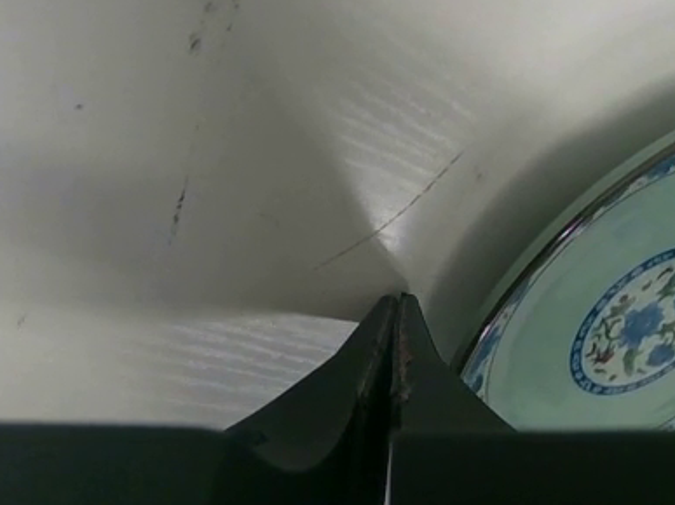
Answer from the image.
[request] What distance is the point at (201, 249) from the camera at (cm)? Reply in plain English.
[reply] From where the picture was taken, the point at (201, 249) is about 12.5 centimetres away.
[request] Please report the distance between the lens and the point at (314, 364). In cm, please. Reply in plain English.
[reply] The camera sees the point at (314, 364) at a depth of 15.1 centimetres.
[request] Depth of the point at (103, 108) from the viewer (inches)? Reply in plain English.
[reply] The range from the camera to the point at (103, 108) is 4.2 inches.
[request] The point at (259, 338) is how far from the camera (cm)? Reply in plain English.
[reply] The depth of the point at (259, 338) is 14.2 centimetres.
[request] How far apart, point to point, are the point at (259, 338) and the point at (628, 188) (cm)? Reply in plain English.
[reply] In the real scene, the point at (259, 338) and the point at (628, 188) are separated by 8.3 centimetres, point to point.
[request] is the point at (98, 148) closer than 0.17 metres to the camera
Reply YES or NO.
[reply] YES.
